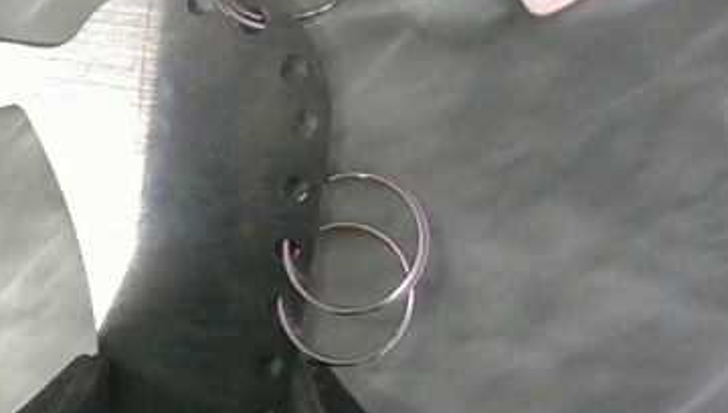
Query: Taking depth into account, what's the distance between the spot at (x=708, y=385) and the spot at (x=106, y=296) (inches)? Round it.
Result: Close to 4 inches.
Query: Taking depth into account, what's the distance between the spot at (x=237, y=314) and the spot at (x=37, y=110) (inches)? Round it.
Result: Close to 2 inches.
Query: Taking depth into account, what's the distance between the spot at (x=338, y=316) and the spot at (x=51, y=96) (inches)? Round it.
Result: Close to 2 inches.
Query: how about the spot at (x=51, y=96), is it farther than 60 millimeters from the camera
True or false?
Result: true
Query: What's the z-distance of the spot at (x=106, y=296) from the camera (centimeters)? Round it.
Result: About 14 centimeters from the camera.
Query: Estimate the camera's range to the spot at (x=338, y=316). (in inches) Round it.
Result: I'd estimate 6 inches.
